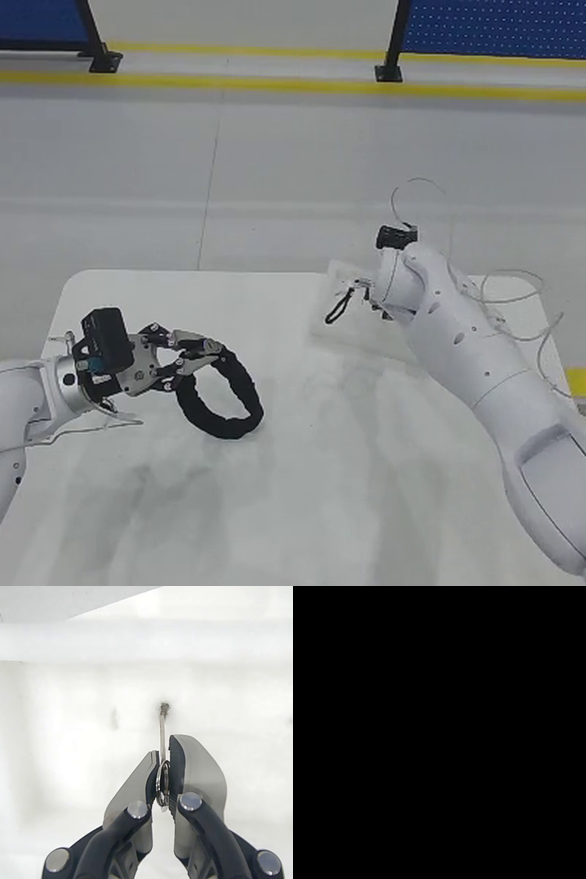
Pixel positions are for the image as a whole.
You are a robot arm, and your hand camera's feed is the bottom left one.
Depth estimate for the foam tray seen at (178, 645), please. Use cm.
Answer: 15.0cm.
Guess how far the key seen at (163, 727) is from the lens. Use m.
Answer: 0.157m.
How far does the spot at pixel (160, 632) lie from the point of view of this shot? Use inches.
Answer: 5.9in.
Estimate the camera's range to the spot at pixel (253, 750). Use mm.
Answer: 151mm.
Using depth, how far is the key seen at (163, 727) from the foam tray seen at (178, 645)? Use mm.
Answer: 58mm.
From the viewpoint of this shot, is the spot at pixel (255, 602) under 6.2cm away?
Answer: No.
